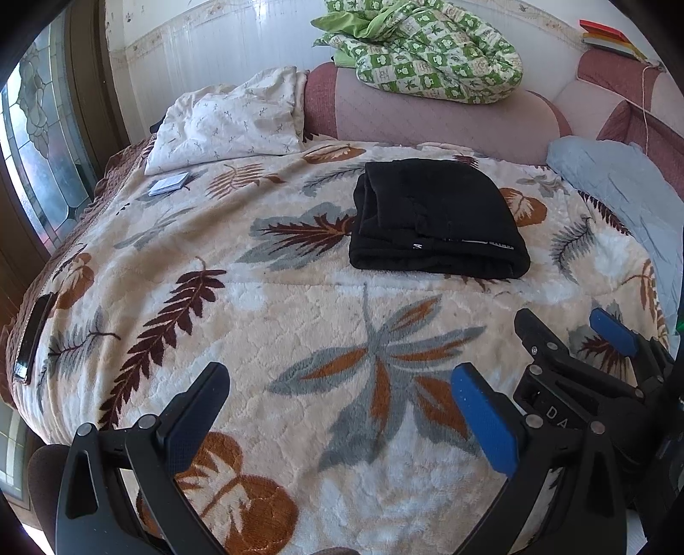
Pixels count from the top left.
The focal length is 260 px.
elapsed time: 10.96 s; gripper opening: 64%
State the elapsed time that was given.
10.96 s

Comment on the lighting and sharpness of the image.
The scene is lit well enough to see clearly, and it is mostly in focus.

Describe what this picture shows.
Robot gripper jaws reach over a bed or sofa covered with a patterned blanket, on which a folded dark garment lies, with a pillow and bunched bedding towards the back.

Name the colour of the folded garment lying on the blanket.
It is black.

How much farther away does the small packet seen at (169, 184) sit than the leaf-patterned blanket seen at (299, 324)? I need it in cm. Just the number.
21.0

